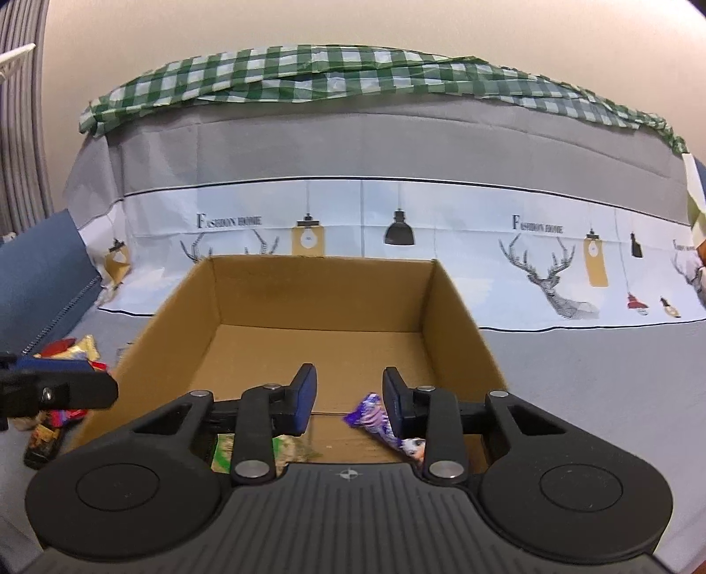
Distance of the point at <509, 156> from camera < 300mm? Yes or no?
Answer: no
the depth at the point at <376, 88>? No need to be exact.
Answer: Depth: 519mm.
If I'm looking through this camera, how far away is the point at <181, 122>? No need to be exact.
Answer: Around 521mm.
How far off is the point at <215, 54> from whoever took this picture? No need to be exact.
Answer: I'd estimate 513mm.
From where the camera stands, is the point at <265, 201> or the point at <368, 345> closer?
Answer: Closer: the point at <368, 345>
